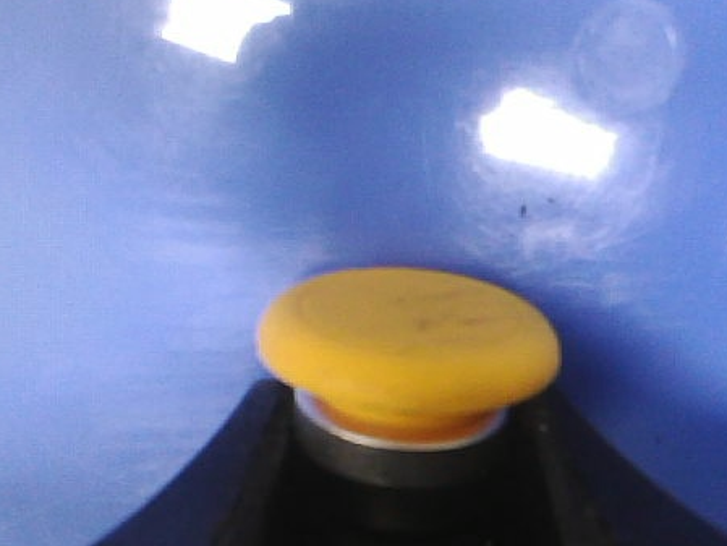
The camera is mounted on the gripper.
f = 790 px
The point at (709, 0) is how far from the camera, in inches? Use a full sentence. From the viewpoint of this photo, the point at (709, 0) is 4.3 inches away.
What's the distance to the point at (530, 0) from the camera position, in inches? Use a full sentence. Looking through the camera, the point at (530, 0) is about 4.3 inches away.
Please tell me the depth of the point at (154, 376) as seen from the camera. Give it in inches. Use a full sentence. In this image, the depth of the point at (154, 376) is roughly 4.8 inches.
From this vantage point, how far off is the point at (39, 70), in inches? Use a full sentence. The z-distance from the camera to the point at (39, 70) is 4.5 inches.
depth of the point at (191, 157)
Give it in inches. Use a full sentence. The camera sees the point at (191, 157) at a depth of 4.5 inches.
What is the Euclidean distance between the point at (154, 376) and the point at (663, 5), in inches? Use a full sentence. The estimated distance from the point at (663, 5) to the point at (154, 376) is 3.6 inches.
